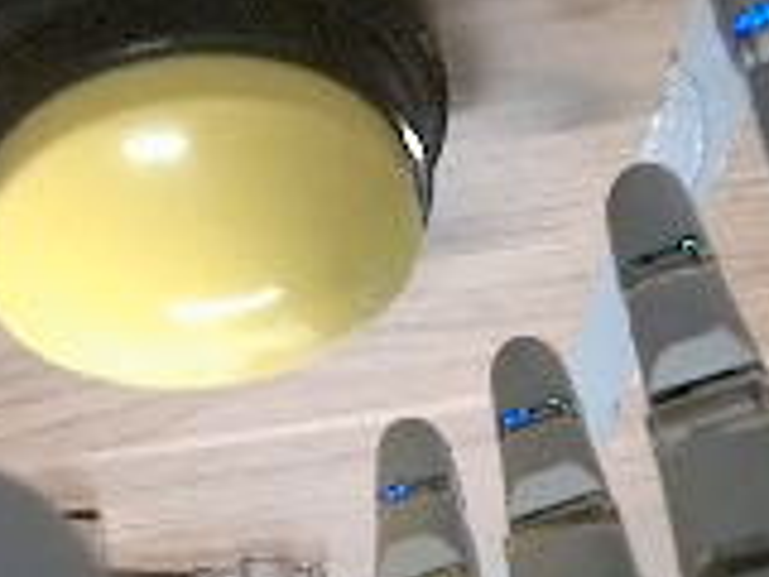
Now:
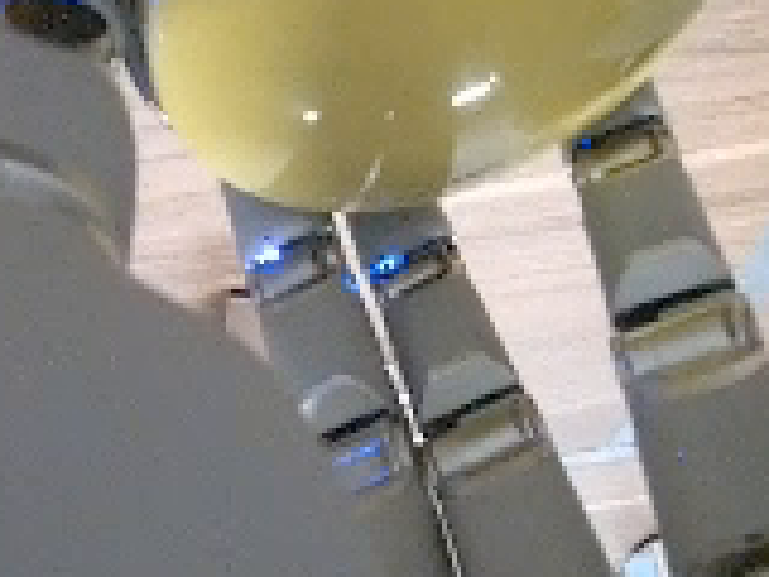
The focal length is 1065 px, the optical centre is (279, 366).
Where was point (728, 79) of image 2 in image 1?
[442, 344]
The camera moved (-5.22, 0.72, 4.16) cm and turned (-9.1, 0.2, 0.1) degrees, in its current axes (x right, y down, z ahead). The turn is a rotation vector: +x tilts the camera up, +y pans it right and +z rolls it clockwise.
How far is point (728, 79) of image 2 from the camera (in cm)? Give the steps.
In image 1: (442, 344)
Lens distortion: small, but non-square pixels can throw off triangulation
Depth by eye ~ 21.8 cm
